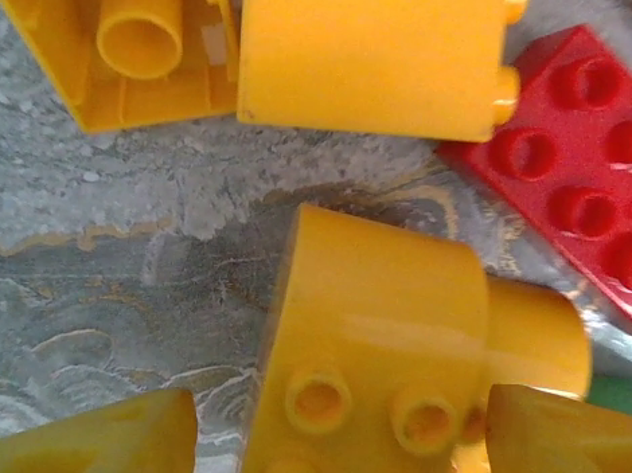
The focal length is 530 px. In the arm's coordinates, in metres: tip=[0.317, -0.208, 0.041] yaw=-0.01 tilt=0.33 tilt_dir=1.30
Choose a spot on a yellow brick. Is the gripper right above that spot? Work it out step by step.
Yellow brick: at (366, 339)
Going straight down, the gripper lands at: (339, 416)
Gap right in the image ≈ 0.003 m
Gap up in the image ≈ 0.019 m
Image right, in the arm's axes = (cos(yaw), sin(yaw)) = (cos(-0.01), sin(-0.01)) = (1.000, -0.010)
Image up, in the arm's axes = (-sin(yaw), cos(yaw)) = (0.010, 1.000)
Move = gap right · image right + gap up · image up = 0.003 · (1.000, -0.010) + 0.019 · (0.010, 1.000) = (0.003, 0.019) m
New position = tip + move = (0.317, -0.208) + (0.003, 0.019) = (0.320, -0.189) m
Distance to move = √(0.003² + 0.019²) = 0.019 m
Lined up (within 0.02 m)? 0.019 < 0.02, so yes
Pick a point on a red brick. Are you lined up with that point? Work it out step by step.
Red brick: at (615, 198)
Going straight down, the gripper lands at: (339, 416)
Gap right in the image ≈ 0.049 m
Gap up in the image ≈ 0.038 m
Image right, in the arm's axes = (cos(yaw), sin(yaw)) = (cos(-0.01), sin(-0.01)) = (1.000, -0.010)
Image up, in the arm's axes = (-sin(yaw), cos(yaw)) = (0.010, 1.000)
Move = gap right · image right + gap up · image up = 0.049 · (1.000, -0.010) + 0.038 · (0.010, 1.000) = (0.049, 0.038) m
New position = tip + move = (0.317, -0.208) + (0.049, 0.038) = (0.366, -0.170) m
Distance to move = √(0.049² + 0.038²) = 0.062 m
Lined up (within 0.02 m)? 0.062 ≥ 0.02, so no
